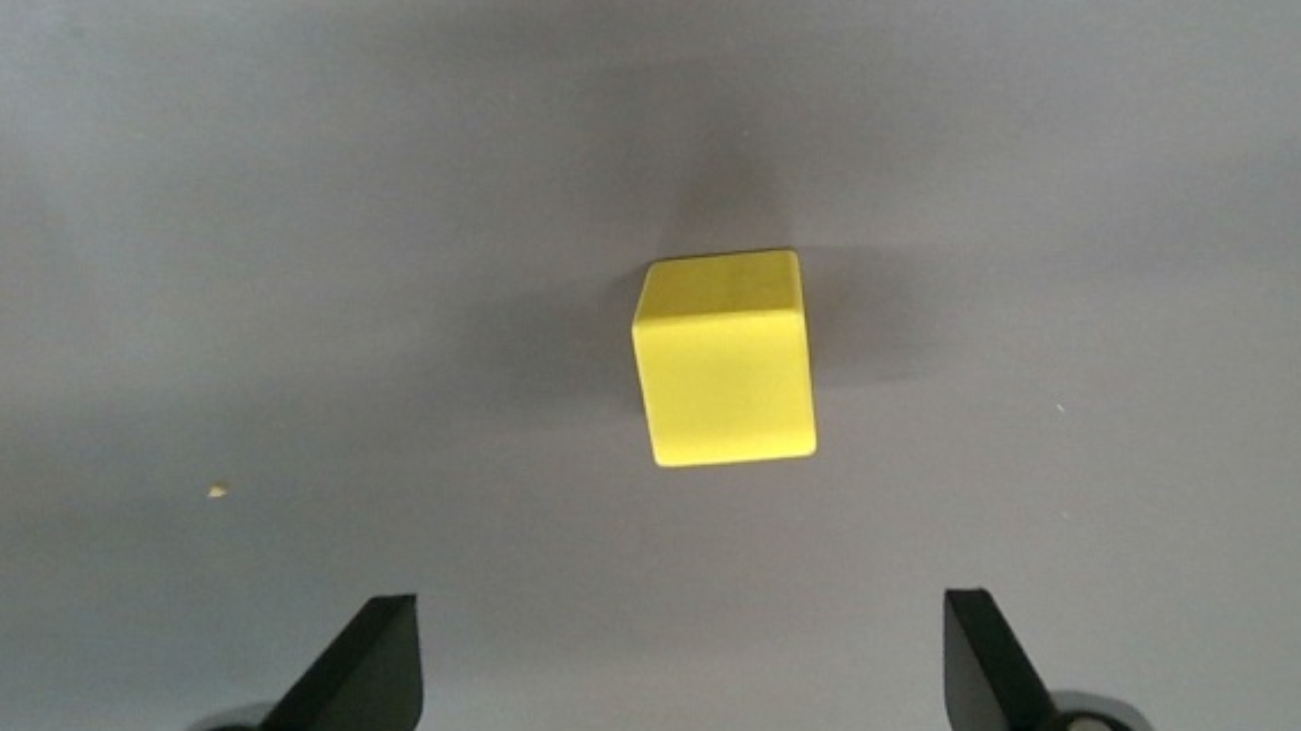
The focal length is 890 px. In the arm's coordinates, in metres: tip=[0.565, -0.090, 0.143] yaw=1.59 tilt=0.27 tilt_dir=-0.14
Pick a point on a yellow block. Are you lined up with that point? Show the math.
Yellow block: pixel (718, 320)
Going straight down, the gripper lands at: (715, 352)
Error right in the picture ≈ 0.000 m
Error up in the picture ≈ 0.010 m
Picture right, in the arm's axes = (cos(yaw), sin(yaw)) = (cos(1.59), sin(1.59)) = (-0.019, 1.000)
Picture up, in the arm's axes = (-sin(yaw), cos(yaw)) = (-1.000, -0.019)
Move = error right · picture right + error up · picture up = 0.000 · (-0.019, 1.000) + 0.010 · (-1.000, -0.019) = (-0.010, 0.000) m
Target = tip + move = (0.565, -0.090) + (-0.010, 0.000) = (0.555, -0.090) m
Length of the move = √((-0.010)² + 0.000²) = 0.010 m
Lined up (within 0.02 m)? 0.010 < 0.02, so yes
